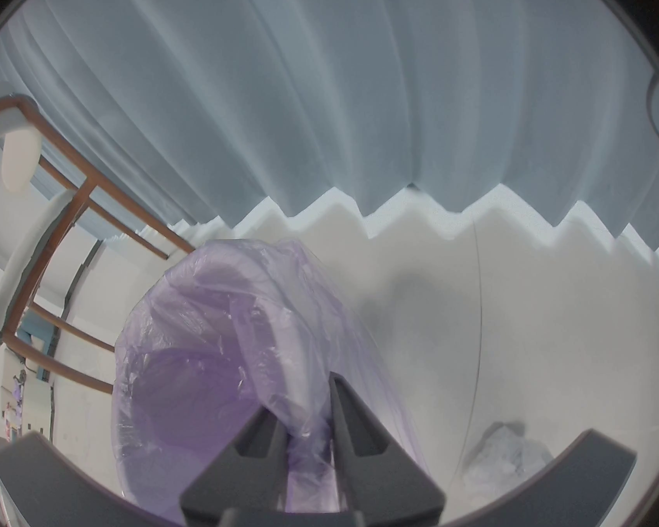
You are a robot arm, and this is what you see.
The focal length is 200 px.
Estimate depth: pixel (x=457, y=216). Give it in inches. 14.9 in.
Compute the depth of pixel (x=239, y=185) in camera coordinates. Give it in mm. 493 mm.
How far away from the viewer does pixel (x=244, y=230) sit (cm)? 54.7 cm.
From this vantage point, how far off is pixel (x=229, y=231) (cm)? 57.8 cm.
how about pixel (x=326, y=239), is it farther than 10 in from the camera Yes.
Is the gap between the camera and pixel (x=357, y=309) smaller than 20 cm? No.
